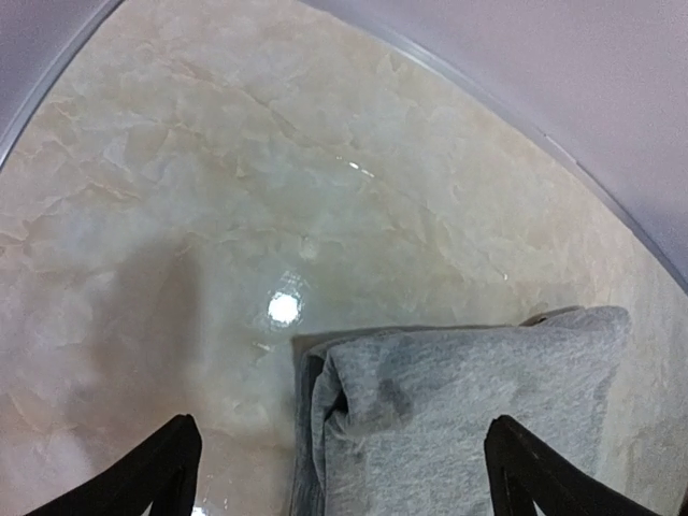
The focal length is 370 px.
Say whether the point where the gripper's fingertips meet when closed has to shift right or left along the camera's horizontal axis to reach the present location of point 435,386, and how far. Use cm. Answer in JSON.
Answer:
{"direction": "right", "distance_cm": 4.0}

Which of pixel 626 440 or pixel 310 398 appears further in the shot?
pixel 626 440

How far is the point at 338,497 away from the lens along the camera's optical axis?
140mm

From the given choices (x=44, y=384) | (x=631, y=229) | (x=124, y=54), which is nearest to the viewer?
(x=44, y=384)

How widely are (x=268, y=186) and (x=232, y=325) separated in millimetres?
70

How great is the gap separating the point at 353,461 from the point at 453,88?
0.765 ft

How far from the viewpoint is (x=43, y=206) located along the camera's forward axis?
14.2 cm

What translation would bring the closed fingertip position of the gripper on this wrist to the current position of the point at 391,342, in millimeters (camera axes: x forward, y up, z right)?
(59, 14, 21)

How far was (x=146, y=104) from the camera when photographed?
0.540 ft

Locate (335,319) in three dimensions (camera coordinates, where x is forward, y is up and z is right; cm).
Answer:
(18.2, -3.4, -0.3)

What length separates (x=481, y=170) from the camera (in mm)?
223

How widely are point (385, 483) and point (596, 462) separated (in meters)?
0.223

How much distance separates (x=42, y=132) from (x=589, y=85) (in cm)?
34.3

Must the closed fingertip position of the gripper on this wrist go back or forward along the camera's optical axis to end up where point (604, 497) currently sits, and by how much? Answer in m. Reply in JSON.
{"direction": "back", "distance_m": 0.045}

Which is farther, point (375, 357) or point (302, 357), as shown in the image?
point (302, 357)

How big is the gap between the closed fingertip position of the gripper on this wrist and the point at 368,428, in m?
0.057

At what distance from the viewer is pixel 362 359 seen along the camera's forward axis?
0.479ft

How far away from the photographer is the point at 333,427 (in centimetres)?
14.6

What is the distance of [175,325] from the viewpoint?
0.517 feet

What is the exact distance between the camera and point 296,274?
178mm

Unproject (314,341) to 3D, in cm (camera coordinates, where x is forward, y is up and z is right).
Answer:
(17.7, -4.4, -1.3)

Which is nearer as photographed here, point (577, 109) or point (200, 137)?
point (200, 137)

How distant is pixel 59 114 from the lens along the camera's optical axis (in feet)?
0.486

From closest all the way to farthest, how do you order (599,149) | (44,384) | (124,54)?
(44,384)
(124,54)
(599,149)

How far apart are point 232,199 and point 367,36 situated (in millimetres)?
141

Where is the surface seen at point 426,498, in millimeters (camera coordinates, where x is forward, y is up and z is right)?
(167, -136, 47)
